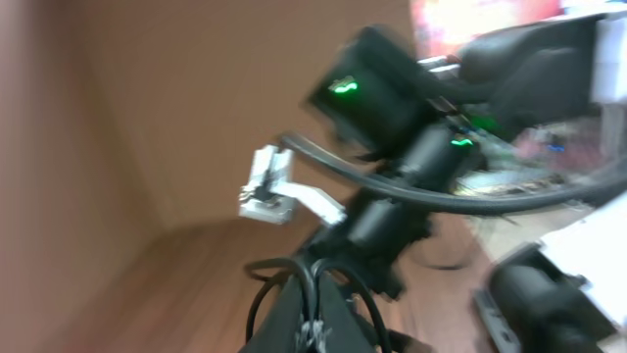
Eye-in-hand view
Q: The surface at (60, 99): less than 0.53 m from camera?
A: Nope
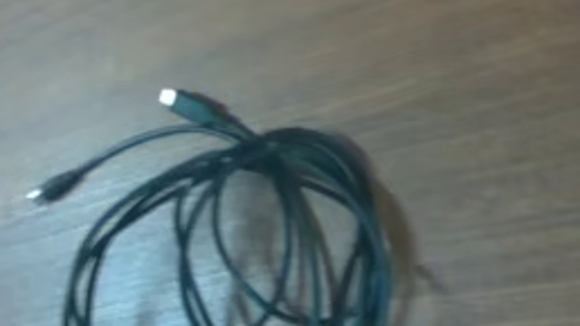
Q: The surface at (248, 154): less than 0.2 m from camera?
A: Nope
